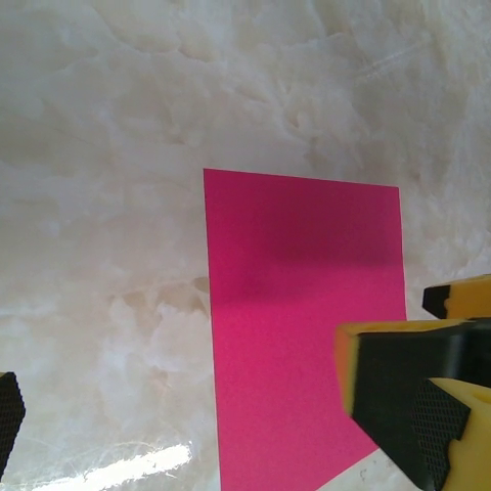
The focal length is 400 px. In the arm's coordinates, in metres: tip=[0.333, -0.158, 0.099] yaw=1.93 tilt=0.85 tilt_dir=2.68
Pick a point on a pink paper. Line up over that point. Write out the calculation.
Pink paper: at (306, 251)
Where the gripper would land: (80, 348)
Error right in the image ≈ 0.136 m
Error up in the image ≈ 0.045 m
Image right, in the arm's axes = (cos(yaw), sin(yaw)) = (cos(1.93), sin(1.93)) = (-0.352, 0.936)
Image up, in the arm's axes = (-sin(yaw), cos(yaw)) = (-0.936, -0.352)
Move = error right × image right + error up × image up = 0.136 × (-0.352, 0.936) + 0.045 × (-0.936, -0.352) = (-0.090, 0.111) m
Target = tip + move = (0.333, -0.158) + (-0.090, 0.111) = (0.243, -0.047) m
Distance to move = √((-0.090)² + 0.111²) = 0.143 m
Lined up before the move (within 0.02 m)? 0.143 ≥ 0.02, so no
